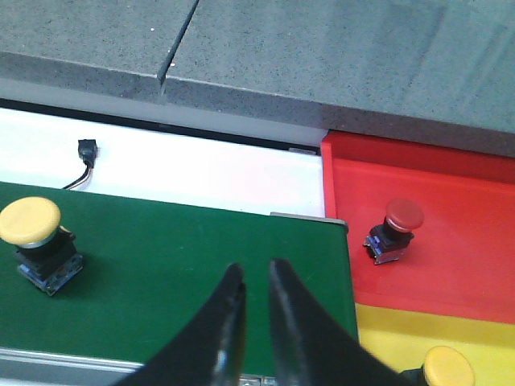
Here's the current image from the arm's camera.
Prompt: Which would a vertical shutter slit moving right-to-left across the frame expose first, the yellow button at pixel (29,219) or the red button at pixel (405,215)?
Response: the red button

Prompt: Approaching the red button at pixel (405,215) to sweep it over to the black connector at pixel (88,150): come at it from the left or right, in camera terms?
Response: right

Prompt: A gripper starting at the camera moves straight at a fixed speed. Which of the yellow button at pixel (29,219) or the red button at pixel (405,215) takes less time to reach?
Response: the yellow button

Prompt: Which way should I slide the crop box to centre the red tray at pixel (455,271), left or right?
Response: right

